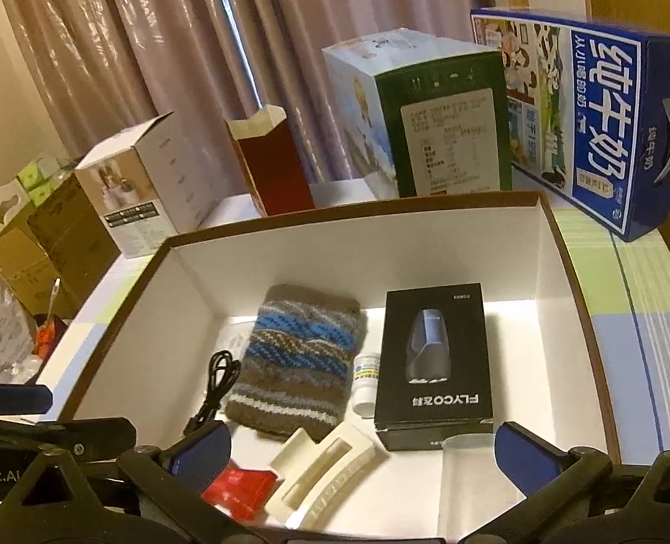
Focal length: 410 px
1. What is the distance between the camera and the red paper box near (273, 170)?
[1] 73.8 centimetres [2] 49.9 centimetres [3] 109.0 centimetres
[2]
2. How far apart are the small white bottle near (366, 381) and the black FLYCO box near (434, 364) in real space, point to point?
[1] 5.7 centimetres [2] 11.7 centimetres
[1]
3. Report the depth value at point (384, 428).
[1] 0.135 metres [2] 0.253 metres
[2]
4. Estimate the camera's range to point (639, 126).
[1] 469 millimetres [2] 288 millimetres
[2]
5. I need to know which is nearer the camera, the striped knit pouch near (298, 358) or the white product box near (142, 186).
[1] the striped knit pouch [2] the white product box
[1]
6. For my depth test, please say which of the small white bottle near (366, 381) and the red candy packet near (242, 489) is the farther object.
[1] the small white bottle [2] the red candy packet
[1]
